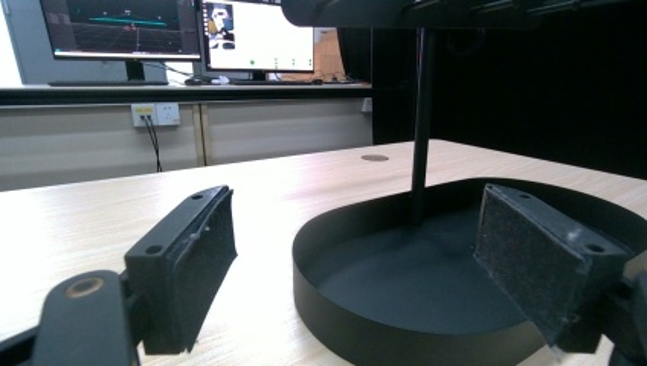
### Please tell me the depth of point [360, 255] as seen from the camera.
About 25.7 centimetres.

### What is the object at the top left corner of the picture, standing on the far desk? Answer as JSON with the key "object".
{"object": "computer monitor"}

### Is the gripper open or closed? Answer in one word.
Open

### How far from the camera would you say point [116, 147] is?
Close to 126.1 centimetres.

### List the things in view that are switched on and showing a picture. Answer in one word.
Monitors

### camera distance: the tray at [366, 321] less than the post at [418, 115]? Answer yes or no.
Yes

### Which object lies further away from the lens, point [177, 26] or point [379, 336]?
Point [177, 26].

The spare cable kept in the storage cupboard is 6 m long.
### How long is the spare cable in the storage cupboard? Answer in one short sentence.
The spare cable is 6 m long.

